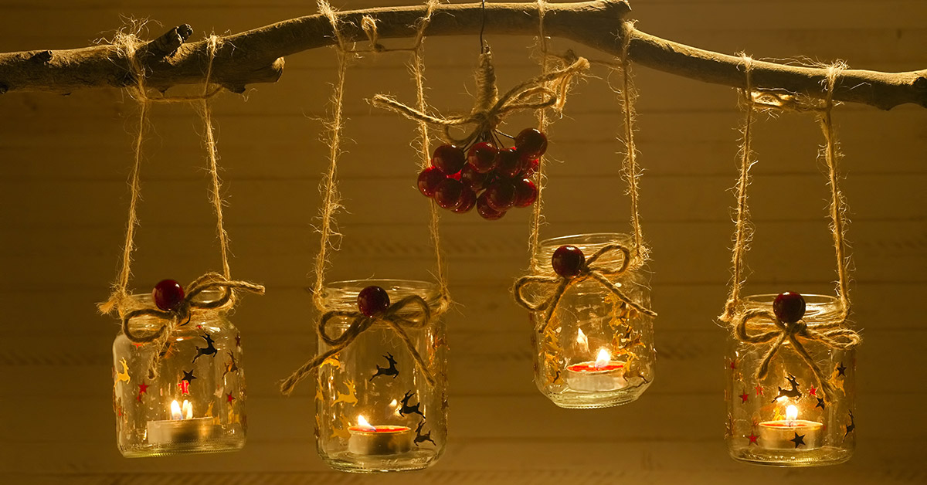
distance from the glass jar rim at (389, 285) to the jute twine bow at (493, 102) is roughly 0.113 metres
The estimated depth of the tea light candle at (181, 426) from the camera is 0.761 metres.
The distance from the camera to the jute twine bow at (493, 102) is 0.736 metres.
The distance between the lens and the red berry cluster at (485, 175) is 0.728 metres.
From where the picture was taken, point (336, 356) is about 0.755 metres away.
